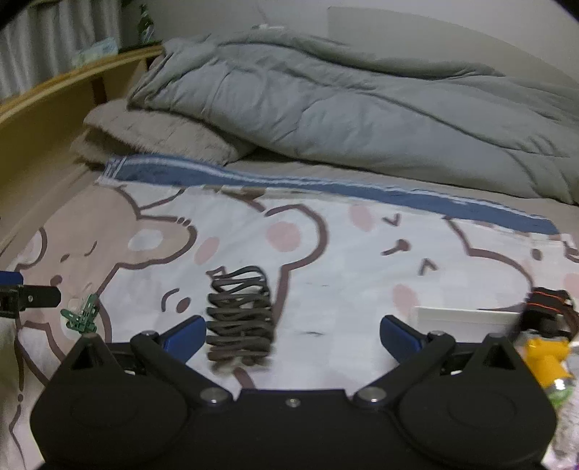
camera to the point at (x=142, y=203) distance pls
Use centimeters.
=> 43.0 centimeters
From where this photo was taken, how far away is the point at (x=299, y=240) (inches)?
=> 13.4 inches
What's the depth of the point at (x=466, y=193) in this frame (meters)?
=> 0.451 meters
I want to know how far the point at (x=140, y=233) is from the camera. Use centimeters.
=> 38.4 centimeters
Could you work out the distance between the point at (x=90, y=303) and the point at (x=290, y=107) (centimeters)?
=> 50.6 centimeters
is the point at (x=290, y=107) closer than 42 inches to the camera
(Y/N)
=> Y
